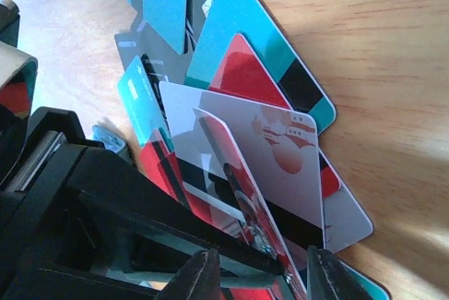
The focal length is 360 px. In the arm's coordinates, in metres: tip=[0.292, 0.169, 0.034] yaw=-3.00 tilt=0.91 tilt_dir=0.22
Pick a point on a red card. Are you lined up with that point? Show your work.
Red card: at (245, 179)
Where the gripper would land if lowered vertically: (323, 231)
Gap right in the image ~ -0.035 m
Gap up in the image ~ 0.000 m
Image right, in the arm's axes = (cos(yaw), sin(yaw)) = (cos(-3.00), sin(-3.00)) = (-0.990, -0.141)
Image up, in the arm's axes = (-sin(yaw), cos(yaw)) = (0.141, -0.990)
Move = gap right * image right + gap up * image up = -0.035 * (-0.990, -0.141) + 0.000 * (0.141, -0.990) = (0.035, 0.005) m
Target = tip + move = (0.292, 0.169) + (0.035, 0.005) = (0.327, 0.174) m
Distance to move = sqrt(0.035**2 + 0.005**2) = 0.035 m
Lined up (within 0.02 m)? 0.035 >= 0.02, so no
